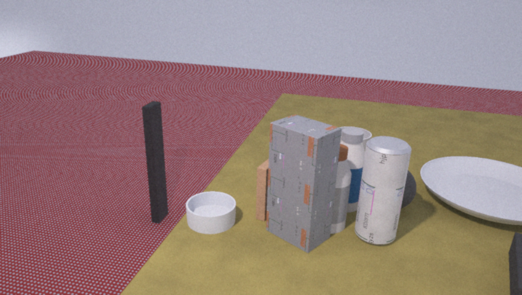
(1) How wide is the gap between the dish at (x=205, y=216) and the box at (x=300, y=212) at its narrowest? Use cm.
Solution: 4.5 cm
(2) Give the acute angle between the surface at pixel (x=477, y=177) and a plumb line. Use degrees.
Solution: 88 deg
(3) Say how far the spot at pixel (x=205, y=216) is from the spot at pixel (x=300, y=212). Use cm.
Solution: 12.5 cm
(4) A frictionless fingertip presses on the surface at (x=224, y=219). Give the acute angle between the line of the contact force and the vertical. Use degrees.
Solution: 89 deg
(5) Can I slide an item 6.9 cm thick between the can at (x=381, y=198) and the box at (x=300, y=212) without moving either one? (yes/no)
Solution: no
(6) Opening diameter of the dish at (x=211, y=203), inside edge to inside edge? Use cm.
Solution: 6.3 cm
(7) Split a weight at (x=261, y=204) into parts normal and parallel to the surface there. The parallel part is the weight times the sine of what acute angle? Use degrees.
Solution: 90 deg
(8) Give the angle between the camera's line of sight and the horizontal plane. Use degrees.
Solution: 23 deg
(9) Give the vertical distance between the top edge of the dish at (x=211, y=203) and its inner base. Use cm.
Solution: 2.0 cm
